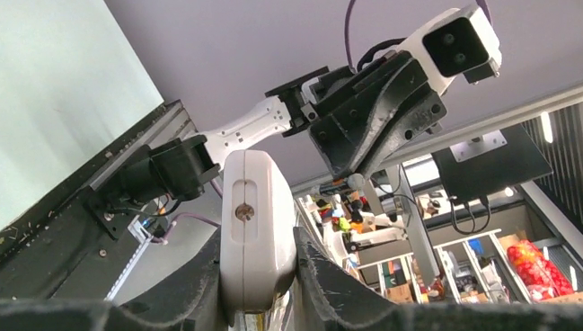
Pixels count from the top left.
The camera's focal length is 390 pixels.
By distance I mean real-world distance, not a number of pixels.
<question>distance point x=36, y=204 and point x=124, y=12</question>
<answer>about 47.5 centimetres</answer>
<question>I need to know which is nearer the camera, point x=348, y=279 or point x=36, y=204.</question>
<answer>point x=348, y=279</answer>
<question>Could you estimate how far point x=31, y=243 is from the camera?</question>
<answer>about 41.0 centimetres</answer>
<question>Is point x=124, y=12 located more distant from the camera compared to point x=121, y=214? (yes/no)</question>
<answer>yes</answer>
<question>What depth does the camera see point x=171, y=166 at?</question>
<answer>about 52.6 centimetres</answer>
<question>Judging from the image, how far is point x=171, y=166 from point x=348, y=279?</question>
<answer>about 47.1 centimetres</answer>
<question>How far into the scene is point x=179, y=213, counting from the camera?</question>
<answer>about 67.8 centimetres</answer>
